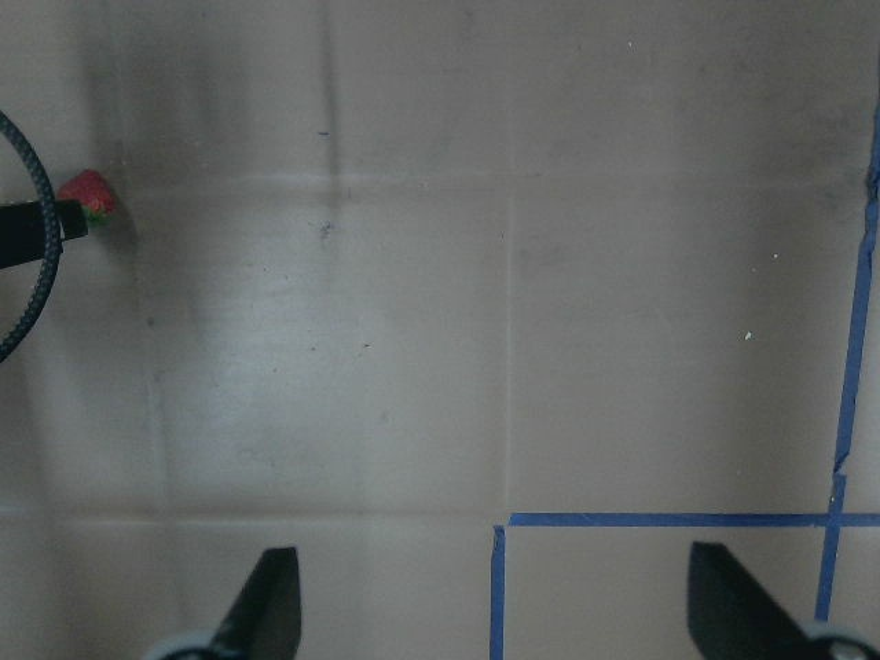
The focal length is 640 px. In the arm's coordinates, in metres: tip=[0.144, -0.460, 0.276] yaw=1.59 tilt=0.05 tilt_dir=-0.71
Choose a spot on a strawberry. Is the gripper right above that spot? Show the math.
Strawberry: at (87, 186)
Where the gripper would land: (476, 358)
Gap right in the picture ≈ -0.250 m
Gap up in the picture ≈ 0.122 m
Picture right, in the arm's axes = (cos(yaw), sin(yaw)) = (cos(1.59), sin(1.59)) = (-0.019, 1.000)
Picture up, in the arm's axes = (-sin(yaw), cos(yaw)) = (-1.000, -0.019)
Move = gap right * picture right + gap up * picture up = -0.250 * (-0.019, 1.000) + 0.122 * (-1.000, -0.019) = (-0.117, -0.252) m
Goal = tip + move = (0.144, -0.460) + (-0.117, -0.252) = (0.027, -0.712) m
Length of the move = sqrt((-0.117)^2 + (-0.252)^2) = 0.278 m
Lined up (within 0.02 m)? 0.278 >= 0.02, so no
